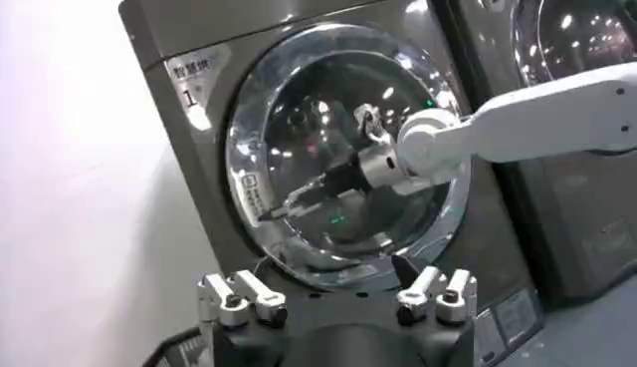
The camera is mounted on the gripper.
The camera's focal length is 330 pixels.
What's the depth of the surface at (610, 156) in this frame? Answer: approx. 0.93 m
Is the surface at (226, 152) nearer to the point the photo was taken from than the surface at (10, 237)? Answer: yes
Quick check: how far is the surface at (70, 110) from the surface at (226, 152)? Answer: approx. 1.08 m
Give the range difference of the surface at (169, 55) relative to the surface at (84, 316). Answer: approx. -0.64 m
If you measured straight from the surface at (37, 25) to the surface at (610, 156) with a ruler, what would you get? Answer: approx. 2.04 m
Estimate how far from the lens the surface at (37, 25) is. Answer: approx. 1.29 m
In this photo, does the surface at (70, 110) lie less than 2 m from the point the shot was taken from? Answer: yes
